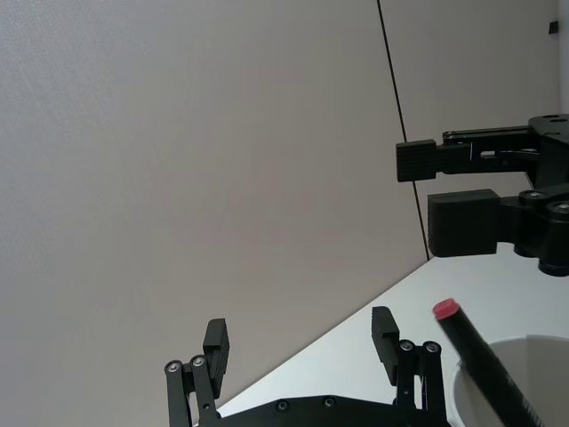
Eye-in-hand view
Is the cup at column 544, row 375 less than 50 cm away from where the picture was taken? Yep.
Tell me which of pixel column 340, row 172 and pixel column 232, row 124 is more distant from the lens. Pixel column 340, row 172, by depth.
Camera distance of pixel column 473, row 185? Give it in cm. 54.4 cm from the camera.
